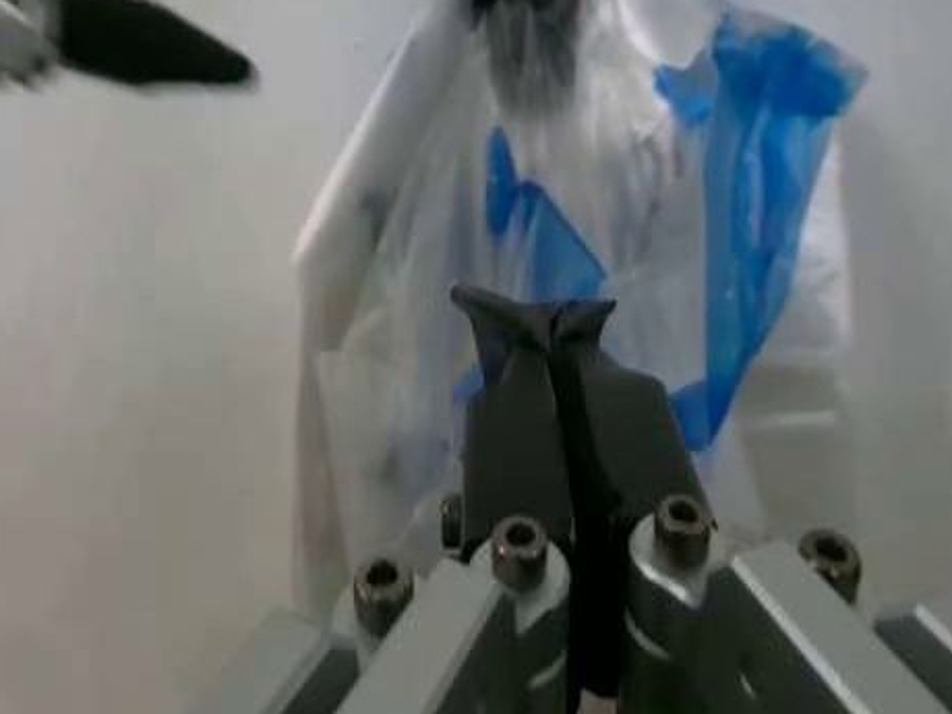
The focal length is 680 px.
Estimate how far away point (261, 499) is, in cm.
51.0
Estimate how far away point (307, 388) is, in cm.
38.6
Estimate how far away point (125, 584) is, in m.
0.56
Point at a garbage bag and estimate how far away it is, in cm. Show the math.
Pixel: (584, 129)
Opposite edges: (304, 228), (844, 249)
Apparent size = √((844 − 304)² + (249 − 228)²) = 540 px
Actual size ≈ 26.9 cm
Distance from the camera = focal length × actual size ÷ apparent size = 680 × 26.9 ÷ 540 = 33.9 cm
